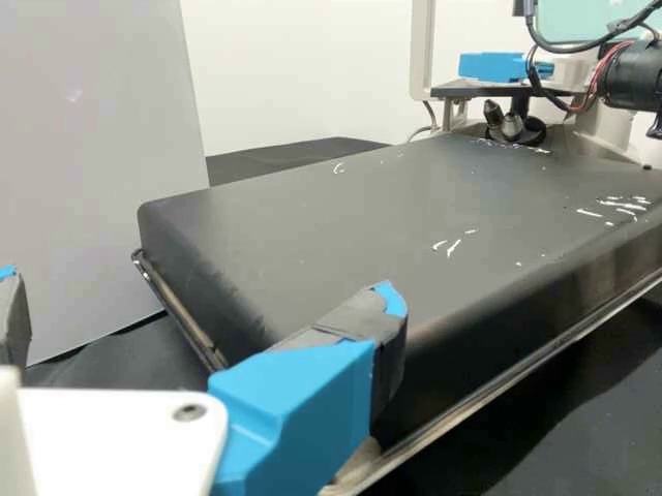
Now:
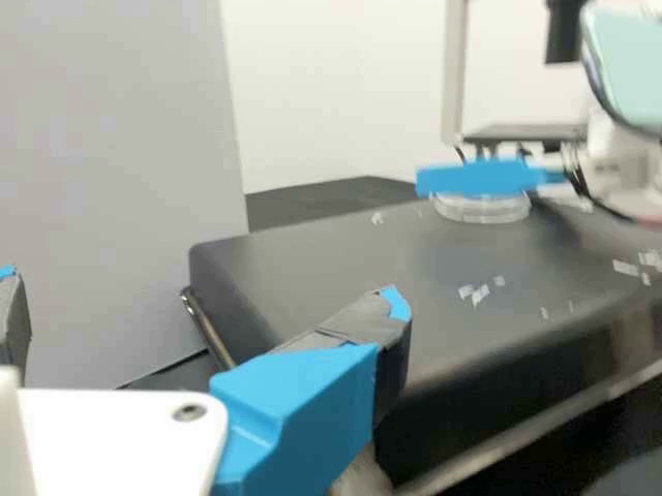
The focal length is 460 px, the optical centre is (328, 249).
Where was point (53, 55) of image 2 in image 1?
out of view
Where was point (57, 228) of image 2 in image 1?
out of view
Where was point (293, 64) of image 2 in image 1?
[254, 15]
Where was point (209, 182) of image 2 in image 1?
[162, 132]
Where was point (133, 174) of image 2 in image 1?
[76, 121]
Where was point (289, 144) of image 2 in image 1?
[252, 101]
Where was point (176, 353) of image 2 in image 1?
[133, 315]
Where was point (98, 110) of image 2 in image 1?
[33, 47]
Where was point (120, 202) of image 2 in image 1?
[63, 152]
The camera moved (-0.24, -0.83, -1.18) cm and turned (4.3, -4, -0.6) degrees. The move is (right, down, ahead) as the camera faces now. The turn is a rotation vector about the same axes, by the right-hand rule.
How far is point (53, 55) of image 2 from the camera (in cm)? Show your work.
In image 1: out of view, so can't triangulate
Depth by eye ≈ 31.2 cm
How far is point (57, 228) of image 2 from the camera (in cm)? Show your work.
In image 1: out of view, so can't triangulate
Depth by eye ≈ 33.0 cm
